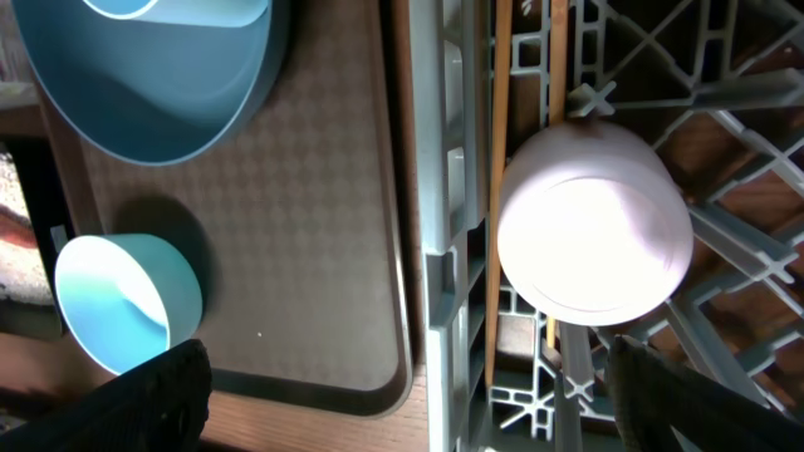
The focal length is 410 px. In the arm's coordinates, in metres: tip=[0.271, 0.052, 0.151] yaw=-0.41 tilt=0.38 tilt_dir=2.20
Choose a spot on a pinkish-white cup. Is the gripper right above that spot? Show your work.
Pinkish-white cup: at (592, 239)
Going straight down, the gripper lands at: (463, 261)
Offset right in the image ≈ 0.044 m
Offset up in the image ≈ 0.022 m
Image right, in the arm's axes = (cos(yaw), sin(yaw)) = (cos(-0.41), sin(-0.41)) = (0.917, -0.399)
Image up, in the arm's axes = (-sin(yaw), cos(yaw)) = (0.399, 0.917)
Move = offset right * image right + offset up * image up = 0.044 * (0.917, -0.399) + 0.022 * (0.399, 0.917) = (0.049, 0.003) m
Target = tip + move = (0.271, 0.052) + (0.049, 0.003) = (0.320, 0.055) m
Length of the move = sqrt(0.049^2 + 0.003^2) = 0.049 m
Lined up (within 0.02 m)? 0.049 >= 0.02, so no
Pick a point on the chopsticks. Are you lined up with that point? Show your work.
Chopsticks: at (499, 150)
Going straight down, the gripper lands at: (463, 261)
Offset right in the image ≈ 0.007 m
Offset up in the image ≈ 0.044 m
Image right, in the arm's axes = (cos(yaw), sin(yaw)) = (cos(-0.41), sin(-0.41)) = (0.917, -0.399)
Image up, in the arm's axes = (-sin(yaw), cos(yaw)) = (0.399, 0.917)
Move = offset right * image right + offset up * image up = 0.007 * (0.917, -0.399) + 0.044 * (0.399, 0.917) = (0.024, 0.038) m
Target = tip + move = (0.271, 0.052) + (0.024, 0.038) = (0.295, 0.090) m
Length of the move = sqrt(0.024^2 + 0.038^2) = 0.045 m
Lined up (within 0.02 m)? 0.045 >= 0.02, so no
